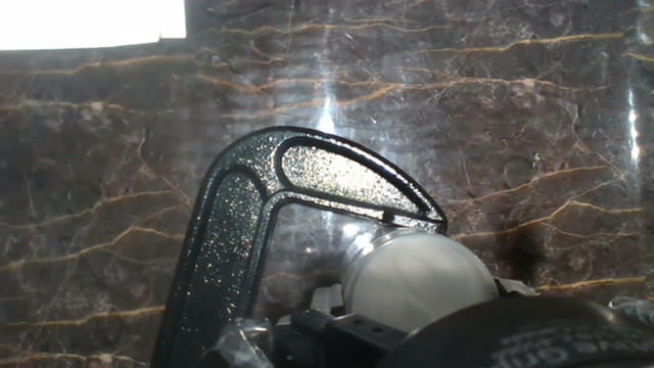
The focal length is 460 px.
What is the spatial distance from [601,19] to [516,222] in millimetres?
134

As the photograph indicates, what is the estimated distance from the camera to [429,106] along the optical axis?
27.8 cm

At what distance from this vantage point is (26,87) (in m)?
0.274

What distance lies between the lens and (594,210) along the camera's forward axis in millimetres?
276

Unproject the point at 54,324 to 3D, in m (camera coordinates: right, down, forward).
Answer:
(-0.162, 0.080, 0.269)

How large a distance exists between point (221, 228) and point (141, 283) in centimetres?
6.0

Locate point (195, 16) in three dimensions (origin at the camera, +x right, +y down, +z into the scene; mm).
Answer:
(-83, -102, 278)

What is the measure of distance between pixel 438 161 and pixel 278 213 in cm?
10.0

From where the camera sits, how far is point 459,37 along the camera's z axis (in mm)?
280

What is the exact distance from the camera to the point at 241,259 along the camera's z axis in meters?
0.260

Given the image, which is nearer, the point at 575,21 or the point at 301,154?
the point at 301,154

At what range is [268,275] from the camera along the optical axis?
27.1cm

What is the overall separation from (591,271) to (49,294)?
1.040 ft

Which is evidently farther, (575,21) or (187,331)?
(575,21)

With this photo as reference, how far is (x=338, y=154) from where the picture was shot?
0.261m

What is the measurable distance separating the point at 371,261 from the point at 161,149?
0.148m

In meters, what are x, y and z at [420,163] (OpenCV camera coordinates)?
(0.052, -0.014, 0.276)

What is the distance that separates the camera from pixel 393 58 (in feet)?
0.914

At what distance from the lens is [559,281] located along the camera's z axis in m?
0.273

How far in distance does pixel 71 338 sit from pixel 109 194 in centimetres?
8.6
